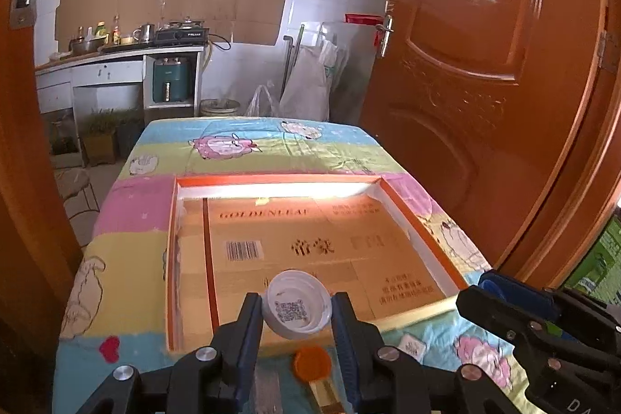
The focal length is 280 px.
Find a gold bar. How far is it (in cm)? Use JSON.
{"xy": [333, 410], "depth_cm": 17.0}
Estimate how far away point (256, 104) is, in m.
1.257
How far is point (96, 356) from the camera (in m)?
0.169
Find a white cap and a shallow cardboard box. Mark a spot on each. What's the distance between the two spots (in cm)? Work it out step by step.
White cap: pixel (297, 310), depth: about 11.4 cm
Shallow cardboard box: pixel (173, 238), depth: about 26.6 cm
Offset across the image: about 12.9 cm
Depth offset = 26.6 - 11.4 = 15.2 cm
Straight-line distance = sqrt(offset across the image^2 + depth offset^2) = sqrt(12.9^2 + 15.2^2) = 19.9 cm
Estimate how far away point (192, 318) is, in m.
0.219
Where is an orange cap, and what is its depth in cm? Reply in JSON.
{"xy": [312, 363], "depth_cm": 20.1}
